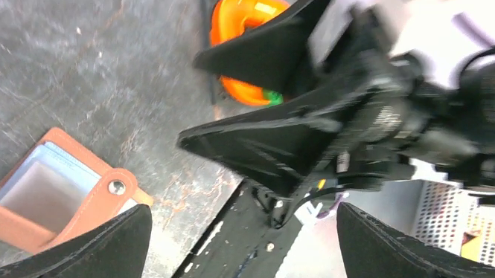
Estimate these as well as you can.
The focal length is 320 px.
[request] Should the hand be moved left or right to match up with the card holder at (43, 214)?
[reply] In the photo, the card holder is found to the left of the gripper.
[request] Give the depth of the card holder relative to the camera. A rough figure will do.
[reply] Looking through the camera, the card holder is about 248 millimetres away.
